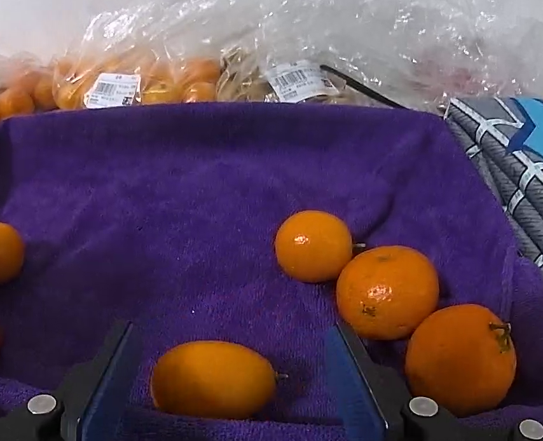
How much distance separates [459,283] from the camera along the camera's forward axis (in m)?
0.17

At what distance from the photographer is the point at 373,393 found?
0.08 meters

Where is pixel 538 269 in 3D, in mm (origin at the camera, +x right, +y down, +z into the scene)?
(114, 20, 138)

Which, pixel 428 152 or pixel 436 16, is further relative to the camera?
pixel 436 16

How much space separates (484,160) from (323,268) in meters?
0.13

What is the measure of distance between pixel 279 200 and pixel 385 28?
0.704 feet

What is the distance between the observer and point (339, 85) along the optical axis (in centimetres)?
28.2

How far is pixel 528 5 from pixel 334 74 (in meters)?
0.28

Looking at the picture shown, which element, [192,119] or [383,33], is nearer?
[192,119]

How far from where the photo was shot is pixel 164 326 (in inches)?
6.22

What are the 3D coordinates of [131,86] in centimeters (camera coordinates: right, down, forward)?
(-11.5, -11.4, 30.0)

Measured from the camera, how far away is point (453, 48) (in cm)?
31.0

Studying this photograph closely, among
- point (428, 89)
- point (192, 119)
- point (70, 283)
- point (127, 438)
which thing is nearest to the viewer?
point (127, 438)

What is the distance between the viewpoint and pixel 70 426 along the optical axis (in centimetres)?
6.2

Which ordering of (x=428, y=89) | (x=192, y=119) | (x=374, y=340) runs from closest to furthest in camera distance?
(x=374, y=340)
(x=192, y=119)
(x=428, y=89)

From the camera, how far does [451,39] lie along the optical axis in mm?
311

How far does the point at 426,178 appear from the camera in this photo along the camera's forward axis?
0.22m

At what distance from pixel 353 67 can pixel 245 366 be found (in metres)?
0.25

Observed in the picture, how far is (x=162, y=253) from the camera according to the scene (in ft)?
0.62

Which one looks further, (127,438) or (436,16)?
(436,16)

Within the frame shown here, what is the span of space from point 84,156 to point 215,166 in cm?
9.6

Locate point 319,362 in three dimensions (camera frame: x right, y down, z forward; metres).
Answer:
(0.019, 0.055, 0.145)

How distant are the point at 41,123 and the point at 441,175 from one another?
0.28 m
